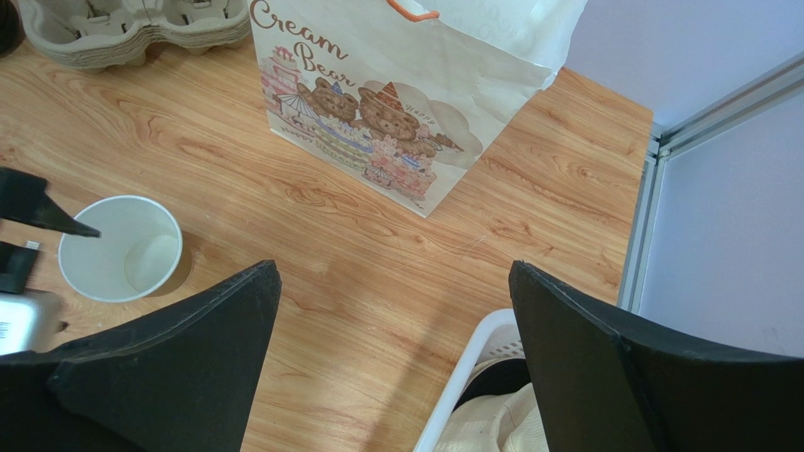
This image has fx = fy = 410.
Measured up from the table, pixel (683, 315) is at 2.3 cm.
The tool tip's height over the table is 30.1 cm.
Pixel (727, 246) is 7.0 cm above the table.
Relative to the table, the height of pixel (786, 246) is 13.4 cm.
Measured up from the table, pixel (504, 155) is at 0.0 cm.
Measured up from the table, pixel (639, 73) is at 4.4 cm.
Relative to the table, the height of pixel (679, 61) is 8.8 cm.
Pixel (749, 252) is 9.6 cm above the table.
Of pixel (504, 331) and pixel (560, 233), pixel (504, 331) is higher.
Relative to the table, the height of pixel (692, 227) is 1.9 cm.
